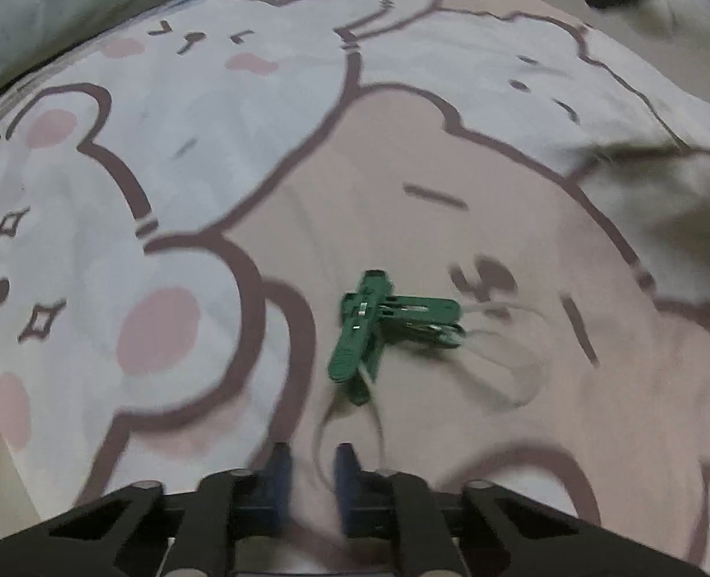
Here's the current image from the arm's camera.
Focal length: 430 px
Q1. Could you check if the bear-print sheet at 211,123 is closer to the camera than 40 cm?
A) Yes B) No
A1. A) Yes

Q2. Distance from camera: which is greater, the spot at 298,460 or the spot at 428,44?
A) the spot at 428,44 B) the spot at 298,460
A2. A) the spot at 428,44

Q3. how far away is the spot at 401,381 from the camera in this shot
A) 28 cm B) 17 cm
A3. B) 17 cm

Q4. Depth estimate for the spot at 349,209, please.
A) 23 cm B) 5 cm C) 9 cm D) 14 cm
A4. A) 23 cm

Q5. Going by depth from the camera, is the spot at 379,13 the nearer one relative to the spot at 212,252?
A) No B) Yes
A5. A) No

